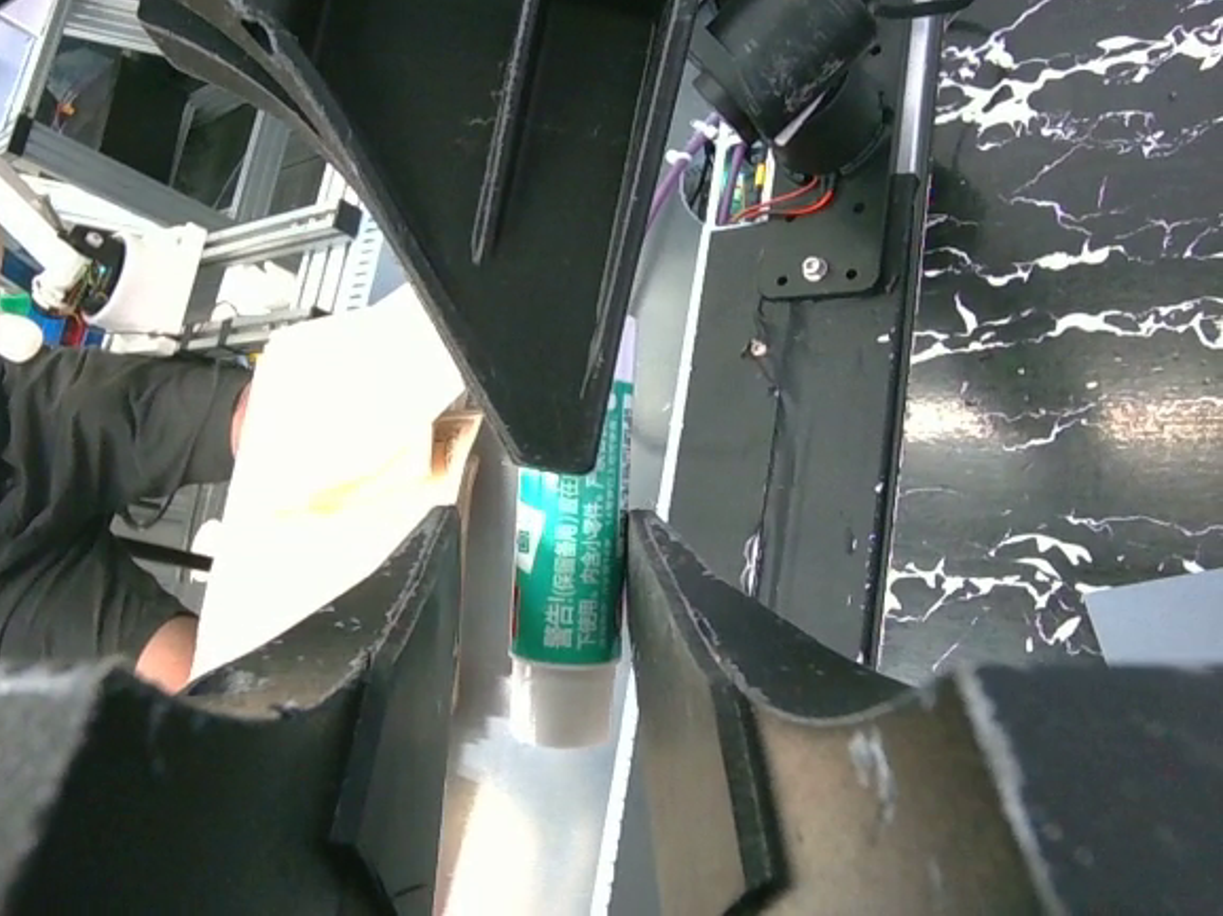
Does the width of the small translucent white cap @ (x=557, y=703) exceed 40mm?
No.
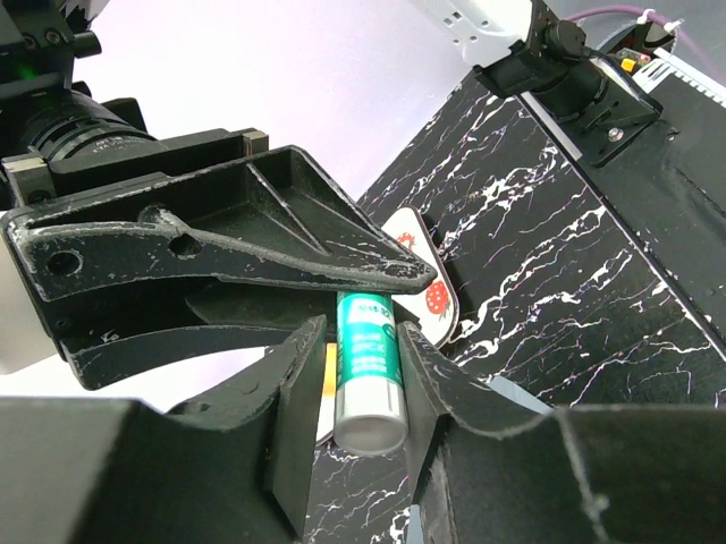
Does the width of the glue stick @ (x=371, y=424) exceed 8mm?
Yes.
